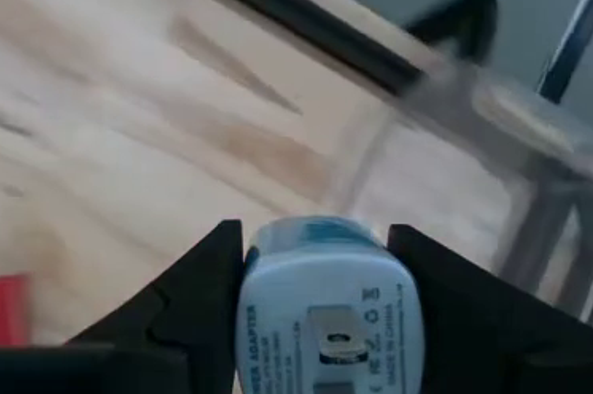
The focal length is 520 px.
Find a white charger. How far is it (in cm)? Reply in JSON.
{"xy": [313, 329], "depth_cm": 7.7}
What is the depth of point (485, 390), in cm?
6.5
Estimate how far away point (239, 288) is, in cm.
8.4
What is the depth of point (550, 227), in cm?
38.4
